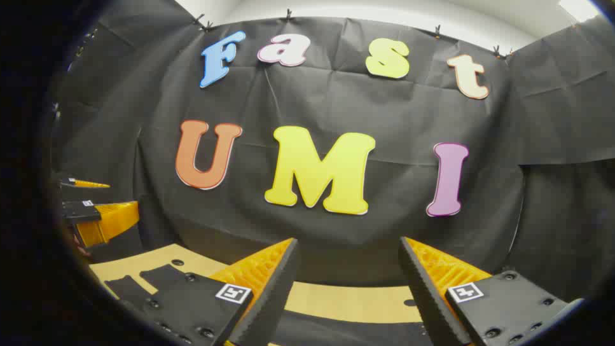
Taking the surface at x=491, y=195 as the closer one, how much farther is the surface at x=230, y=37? About 5.5 inches
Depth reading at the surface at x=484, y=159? About 23.5 inches
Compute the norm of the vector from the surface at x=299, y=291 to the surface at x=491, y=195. About 34.6 inches
